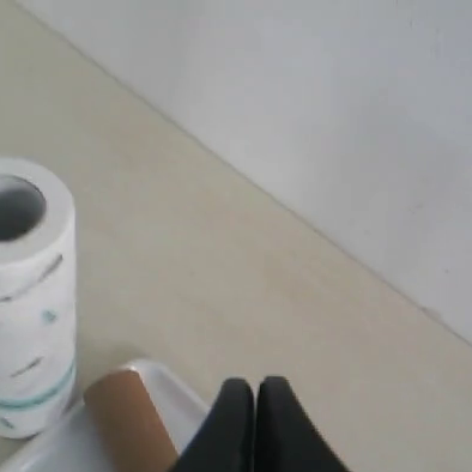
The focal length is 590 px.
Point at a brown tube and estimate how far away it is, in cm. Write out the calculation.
Position in the image: (134, 436)
Edges: (104, 446), (160, 420)
Size in pixels = sqrt((160 - 104)^2 + (446 - 420)^2) = 62 px
Actual size ≈ 4.9 cm
Distance = focal length * actual size / size in pixels = 590 * 4.9 / 62 = 46.6 cm
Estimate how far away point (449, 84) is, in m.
0.53
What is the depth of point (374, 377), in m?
0.62
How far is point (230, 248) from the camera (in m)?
0.69
